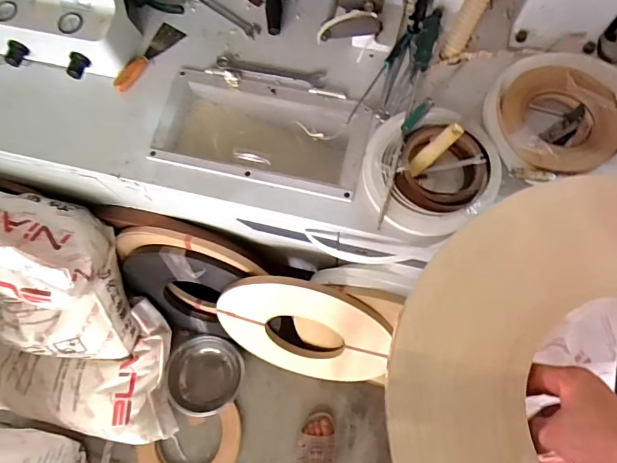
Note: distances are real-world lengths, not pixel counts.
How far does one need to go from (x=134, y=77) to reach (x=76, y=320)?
0.545 meters

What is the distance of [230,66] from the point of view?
86.8 cm

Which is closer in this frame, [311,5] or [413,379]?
[413,379]

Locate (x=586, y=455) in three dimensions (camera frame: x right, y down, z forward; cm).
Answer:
(20.6, 16.6, 34.0)

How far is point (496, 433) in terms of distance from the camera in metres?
0.383

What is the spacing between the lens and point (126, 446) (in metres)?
1.233

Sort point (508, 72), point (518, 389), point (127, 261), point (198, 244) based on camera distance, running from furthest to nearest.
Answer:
point (127, 261) > point (198, 244) > point (508, 72) > point (518, 389)

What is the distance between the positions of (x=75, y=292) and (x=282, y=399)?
629 mm

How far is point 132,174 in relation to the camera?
0.825 m

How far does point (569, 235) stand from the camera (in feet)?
1.359

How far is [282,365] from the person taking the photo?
4.052 feet

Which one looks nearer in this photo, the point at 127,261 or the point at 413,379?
the point at 413,379

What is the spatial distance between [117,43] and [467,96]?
2.083 ft

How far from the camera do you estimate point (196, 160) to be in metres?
0.815

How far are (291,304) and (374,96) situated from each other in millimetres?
508

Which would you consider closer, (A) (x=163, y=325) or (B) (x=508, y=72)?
(B) (x=508, y=72)

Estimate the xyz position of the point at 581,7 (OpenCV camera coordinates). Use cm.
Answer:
(45.8, -37.6, 76.9)

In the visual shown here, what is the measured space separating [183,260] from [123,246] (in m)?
0.175

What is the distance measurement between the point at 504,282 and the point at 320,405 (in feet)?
3.096

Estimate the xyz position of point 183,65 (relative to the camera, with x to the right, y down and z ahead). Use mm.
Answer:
(-239, -318, 882)

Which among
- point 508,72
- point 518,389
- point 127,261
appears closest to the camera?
point 518,389

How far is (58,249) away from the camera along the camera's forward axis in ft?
2.929

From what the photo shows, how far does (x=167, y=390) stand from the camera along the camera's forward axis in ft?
3.998
